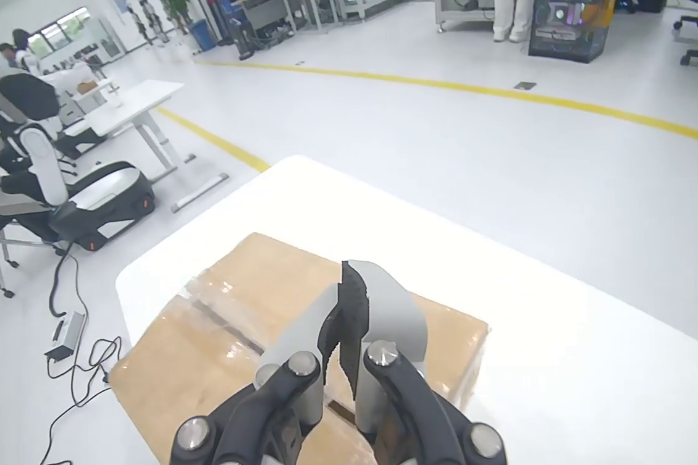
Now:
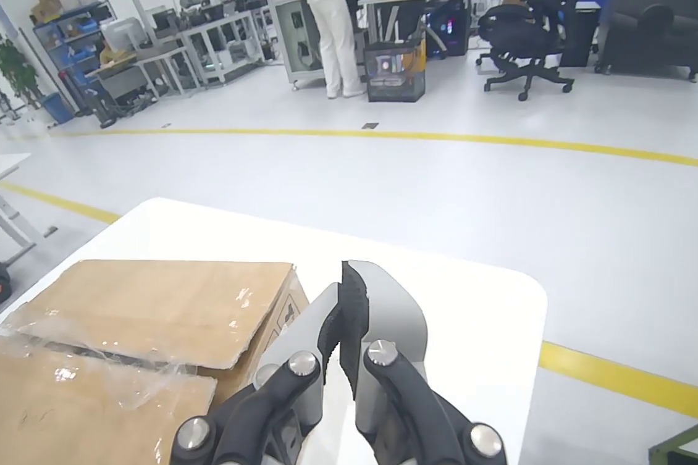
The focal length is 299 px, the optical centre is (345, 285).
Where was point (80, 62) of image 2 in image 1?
out of view
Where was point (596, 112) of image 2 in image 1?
out of view
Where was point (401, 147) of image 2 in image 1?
[557, 118]
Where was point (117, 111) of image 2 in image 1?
[256, 43]
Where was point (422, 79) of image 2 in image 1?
[602, 36]
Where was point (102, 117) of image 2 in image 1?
[242, 48]
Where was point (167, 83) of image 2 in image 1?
[306, 15]
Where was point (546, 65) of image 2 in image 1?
out of view
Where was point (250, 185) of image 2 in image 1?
[376, 139]
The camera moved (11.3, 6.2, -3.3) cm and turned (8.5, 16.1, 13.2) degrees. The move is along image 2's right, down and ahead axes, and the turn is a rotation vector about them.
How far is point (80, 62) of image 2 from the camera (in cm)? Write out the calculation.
Match in image 1: out of view, so can't triangulate
Depth by eye ≈ 393.9 cm
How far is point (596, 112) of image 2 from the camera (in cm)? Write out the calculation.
Match in image 1: out of view, so can't triangulate
Depth by eye ≈ 188.2 cm
